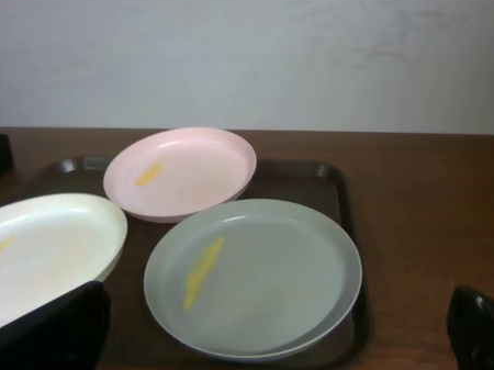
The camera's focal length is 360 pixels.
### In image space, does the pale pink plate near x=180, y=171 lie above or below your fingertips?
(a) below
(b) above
(b) above

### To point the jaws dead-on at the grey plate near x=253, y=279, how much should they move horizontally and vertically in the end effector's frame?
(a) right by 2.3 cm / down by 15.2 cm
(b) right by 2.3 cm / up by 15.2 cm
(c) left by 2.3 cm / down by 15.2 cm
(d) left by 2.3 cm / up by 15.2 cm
(c) left by 2.3 cm / down by 15.2 cm

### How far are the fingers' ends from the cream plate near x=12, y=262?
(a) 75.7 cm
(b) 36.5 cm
(b) 36.5 cm

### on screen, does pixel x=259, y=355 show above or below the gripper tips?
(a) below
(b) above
(a) below

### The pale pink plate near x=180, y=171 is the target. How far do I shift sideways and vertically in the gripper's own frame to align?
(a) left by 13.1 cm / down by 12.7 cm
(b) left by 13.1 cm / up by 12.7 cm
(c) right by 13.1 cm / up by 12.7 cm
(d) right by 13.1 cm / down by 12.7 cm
(a) left by 13.1 cm / down by 12.7 cm

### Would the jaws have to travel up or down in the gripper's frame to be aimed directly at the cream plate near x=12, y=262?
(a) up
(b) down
(b) down

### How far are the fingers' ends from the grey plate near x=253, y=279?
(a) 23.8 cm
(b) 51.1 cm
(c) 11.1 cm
(a) 23.8 cm

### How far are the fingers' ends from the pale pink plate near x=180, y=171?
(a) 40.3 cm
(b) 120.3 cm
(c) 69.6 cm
(a) 40.3 cm

